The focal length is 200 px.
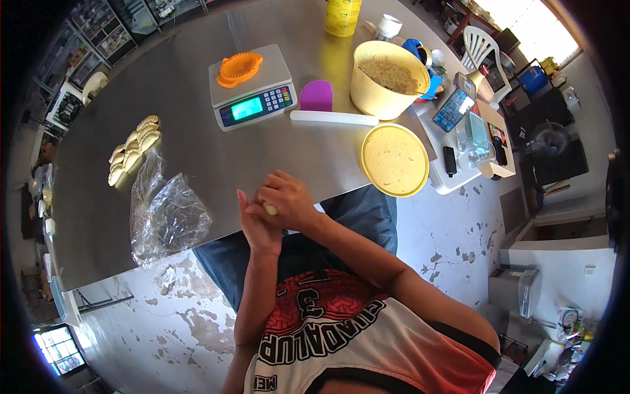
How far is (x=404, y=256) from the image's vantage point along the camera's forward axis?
132.2cm

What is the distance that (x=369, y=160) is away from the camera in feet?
1.567

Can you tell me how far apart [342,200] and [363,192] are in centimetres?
6.7

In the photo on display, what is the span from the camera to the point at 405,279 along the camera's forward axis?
0.350 meters

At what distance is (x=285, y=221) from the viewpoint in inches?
13.24

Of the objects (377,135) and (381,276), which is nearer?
(381,276)

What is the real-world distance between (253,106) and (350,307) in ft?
1.720

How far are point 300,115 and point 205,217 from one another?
1.136 ft

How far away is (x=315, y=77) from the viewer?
589 mm

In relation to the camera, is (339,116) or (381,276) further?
(339,116)

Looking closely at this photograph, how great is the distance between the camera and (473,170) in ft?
1.815

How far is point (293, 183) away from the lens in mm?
334

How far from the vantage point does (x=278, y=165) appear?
1558 millimetres

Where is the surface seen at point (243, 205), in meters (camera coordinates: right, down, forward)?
(-0.119, 0.005, 0.321)

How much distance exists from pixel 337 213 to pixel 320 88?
354 millimetres

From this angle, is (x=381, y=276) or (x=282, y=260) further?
(x=282, y=260)

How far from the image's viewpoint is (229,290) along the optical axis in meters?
0.474

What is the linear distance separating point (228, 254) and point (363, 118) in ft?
1.679

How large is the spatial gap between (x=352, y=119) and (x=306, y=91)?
0.147 meters

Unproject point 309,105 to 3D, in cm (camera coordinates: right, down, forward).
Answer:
(-1.4, -25.3, 48.8)

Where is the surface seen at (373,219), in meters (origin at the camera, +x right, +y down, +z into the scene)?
(0.152, 0.045, 0.503)
